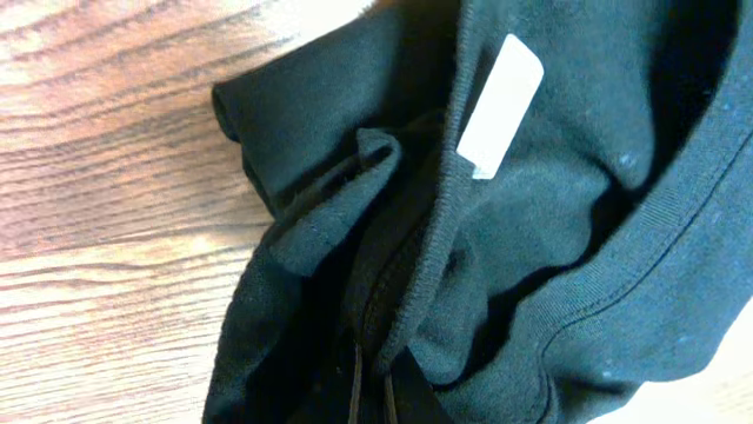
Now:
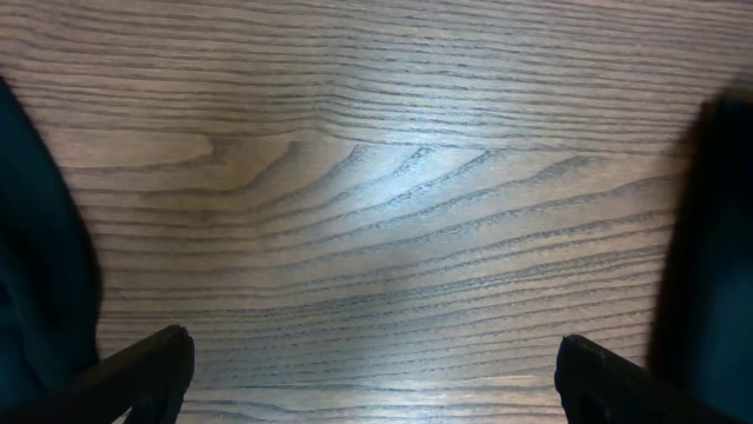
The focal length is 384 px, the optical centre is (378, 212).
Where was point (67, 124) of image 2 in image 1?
out of view
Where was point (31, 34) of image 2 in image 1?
out of view
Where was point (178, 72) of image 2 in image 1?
out of view
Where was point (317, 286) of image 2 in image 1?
[116, 104]
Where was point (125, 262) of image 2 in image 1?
out of view
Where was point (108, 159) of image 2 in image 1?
out of view
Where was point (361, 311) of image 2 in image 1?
[191, 130]
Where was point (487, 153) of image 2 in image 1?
out of view
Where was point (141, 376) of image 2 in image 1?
on the gripper
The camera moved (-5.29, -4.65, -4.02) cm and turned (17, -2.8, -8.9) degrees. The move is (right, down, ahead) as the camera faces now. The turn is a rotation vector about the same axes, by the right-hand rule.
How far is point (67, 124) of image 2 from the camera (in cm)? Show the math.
In image 1: out of view, so can't triangulate
Depth ≈ 16.7 cm
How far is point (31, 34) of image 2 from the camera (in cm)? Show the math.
In image 1: out of view, so can't triangulate
Depth ≈ 16.2 cm
